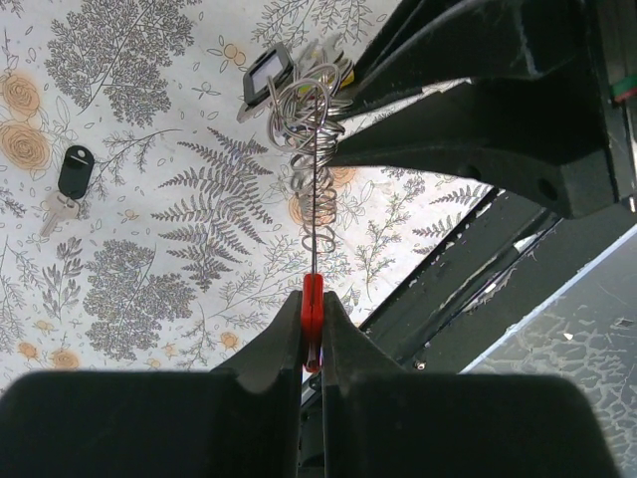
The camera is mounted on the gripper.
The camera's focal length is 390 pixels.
the black-tagged key at (78, 163) depth from viewpoint: 12 inches
the black-tagged key at (78, 163) width estimate: 1 inch
